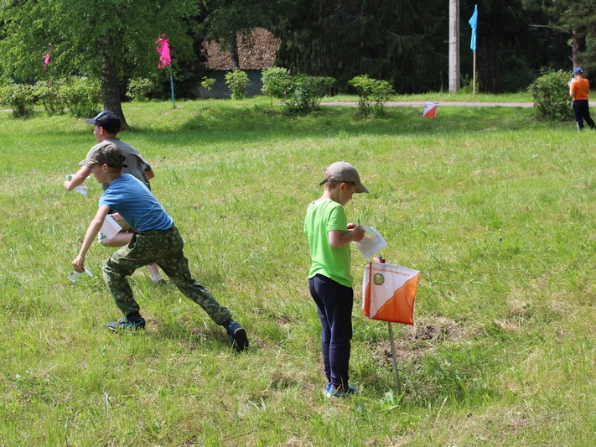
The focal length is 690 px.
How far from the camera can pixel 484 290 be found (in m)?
6.68

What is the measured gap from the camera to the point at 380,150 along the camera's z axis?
14.6m

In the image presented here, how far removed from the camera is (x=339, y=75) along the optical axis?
132 ft

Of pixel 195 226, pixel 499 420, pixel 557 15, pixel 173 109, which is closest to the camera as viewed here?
pixel 499 420

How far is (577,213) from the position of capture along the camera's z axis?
29.2 ft

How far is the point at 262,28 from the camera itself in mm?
50945

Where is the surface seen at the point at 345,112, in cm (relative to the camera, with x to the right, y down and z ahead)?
(165, -383, 2410)

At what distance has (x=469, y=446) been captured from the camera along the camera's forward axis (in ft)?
13.0

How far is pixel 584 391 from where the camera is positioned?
14.8 feet

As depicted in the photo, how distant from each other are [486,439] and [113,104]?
74.2 ft

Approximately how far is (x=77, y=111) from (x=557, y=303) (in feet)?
83.3

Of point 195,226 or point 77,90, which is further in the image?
point 77,90

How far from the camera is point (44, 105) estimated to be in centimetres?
3093

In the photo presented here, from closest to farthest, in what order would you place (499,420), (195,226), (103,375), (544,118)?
(499,420) → (103,375) → (195,226) → (544,118)

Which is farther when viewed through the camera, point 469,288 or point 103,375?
point 469,288

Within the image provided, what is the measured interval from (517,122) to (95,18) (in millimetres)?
13643

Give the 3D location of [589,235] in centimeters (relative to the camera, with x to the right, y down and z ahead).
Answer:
(334, 13, 800)

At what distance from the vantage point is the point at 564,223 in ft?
28.0

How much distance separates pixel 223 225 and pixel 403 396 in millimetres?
5303

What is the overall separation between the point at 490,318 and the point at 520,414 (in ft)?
6.23

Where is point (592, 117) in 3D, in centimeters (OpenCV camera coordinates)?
(803, -288, 1905)

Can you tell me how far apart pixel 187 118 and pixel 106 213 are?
2151 cm

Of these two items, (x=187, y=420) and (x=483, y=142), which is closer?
(x=187, y=420)
